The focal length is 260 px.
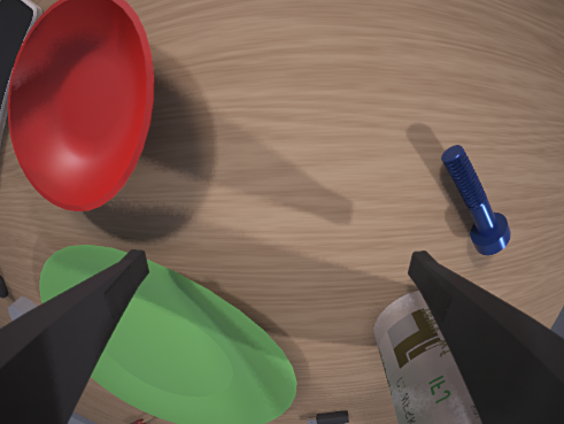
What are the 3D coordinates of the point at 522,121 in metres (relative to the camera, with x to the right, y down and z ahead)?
(0.134, -0.046, 0.098)

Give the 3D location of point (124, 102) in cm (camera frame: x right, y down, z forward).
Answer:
(-7.3, -5.0, 10.1)

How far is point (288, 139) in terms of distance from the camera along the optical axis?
10.9 cm

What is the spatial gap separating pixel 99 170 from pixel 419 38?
0.164 metres

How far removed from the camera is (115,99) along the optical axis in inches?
3.94

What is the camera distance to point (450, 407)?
6.9 centimetres

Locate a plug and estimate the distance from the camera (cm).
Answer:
(329,418), 18.4 cm

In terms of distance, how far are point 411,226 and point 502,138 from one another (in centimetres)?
7.2

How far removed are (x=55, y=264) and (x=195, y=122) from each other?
5.20 inches

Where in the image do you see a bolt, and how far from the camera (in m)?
(477, 203), 0.100 m

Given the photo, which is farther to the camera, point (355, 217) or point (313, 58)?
point (355, 217)

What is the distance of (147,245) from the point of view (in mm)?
132

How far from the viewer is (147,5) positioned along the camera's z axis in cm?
8.6

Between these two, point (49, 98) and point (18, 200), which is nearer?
point (49, 98)

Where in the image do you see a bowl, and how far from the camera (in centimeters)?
(82, 99), 10.0 centimeters

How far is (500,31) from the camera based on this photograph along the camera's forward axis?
8.1 centimetres

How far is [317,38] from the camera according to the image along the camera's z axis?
93 millimetres

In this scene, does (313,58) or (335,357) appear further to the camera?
(335,357)

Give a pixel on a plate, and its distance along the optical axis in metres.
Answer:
[182, 348], 0.158 metres

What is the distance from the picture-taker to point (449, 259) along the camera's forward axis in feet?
0.422

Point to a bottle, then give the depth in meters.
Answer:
(429,391), 0.082 meters

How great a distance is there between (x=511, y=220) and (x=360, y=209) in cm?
10.4
